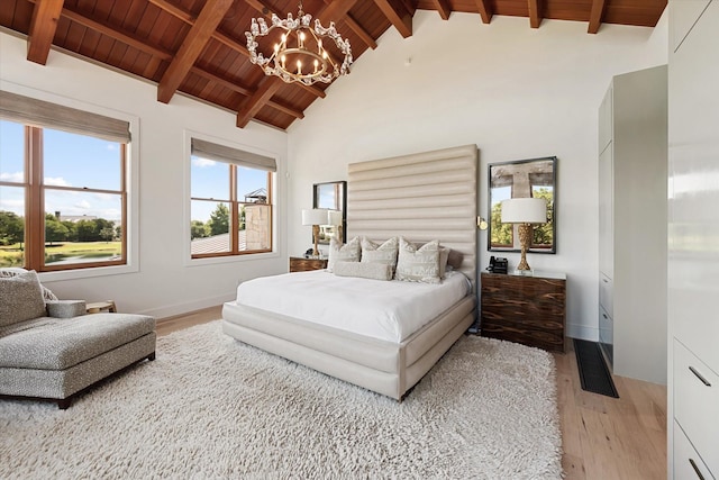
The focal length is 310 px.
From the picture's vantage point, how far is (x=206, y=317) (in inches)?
169

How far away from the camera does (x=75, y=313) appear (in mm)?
2771

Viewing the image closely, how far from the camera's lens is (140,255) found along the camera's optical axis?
4.07m

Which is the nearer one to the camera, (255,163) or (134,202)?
(134,202)

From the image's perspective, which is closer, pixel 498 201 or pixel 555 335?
pixel 555 335

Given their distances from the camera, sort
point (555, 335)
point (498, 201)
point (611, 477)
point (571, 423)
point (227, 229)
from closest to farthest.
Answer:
point (611, 477) → point (571, 423) → point (555, 335) → point (498, 201) → point (227, 229)

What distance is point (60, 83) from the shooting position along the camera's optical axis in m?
3.40

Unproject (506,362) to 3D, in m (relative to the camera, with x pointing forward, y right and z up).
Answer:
(2.82, 1.34, -1.12)

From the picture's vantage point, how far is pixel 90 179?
3766mm

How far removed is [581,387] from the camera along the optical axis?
7.98 ft

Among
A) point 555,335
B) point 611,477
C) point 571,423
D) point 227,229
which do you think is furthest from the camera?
point 227,229

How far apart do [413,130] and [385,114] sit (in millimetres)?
605

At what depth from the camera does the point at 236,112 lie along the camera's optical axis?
5.20 metres

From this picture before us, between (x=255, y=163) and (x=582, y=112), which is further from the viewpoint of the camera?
(x=255, y=163)

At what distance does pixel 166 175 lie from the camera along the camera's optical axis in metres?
4.30

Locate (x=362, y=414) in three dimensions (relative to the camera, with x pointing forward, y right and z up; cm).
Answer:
(205, 2, -116)

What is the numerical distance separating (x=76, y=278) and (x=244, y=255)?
2.25m

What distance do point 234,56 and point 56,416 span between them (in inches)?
175

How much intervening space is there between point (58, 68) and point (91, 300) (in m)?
2.63

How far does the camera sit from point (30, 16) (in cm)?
312

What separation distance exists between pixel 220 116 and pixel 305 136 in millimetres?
1480

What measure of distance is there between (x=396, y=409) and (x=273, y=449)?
0.82 metres

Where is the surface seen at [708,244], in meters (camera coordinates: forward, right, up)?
(1.07, 1.22, -0.02)
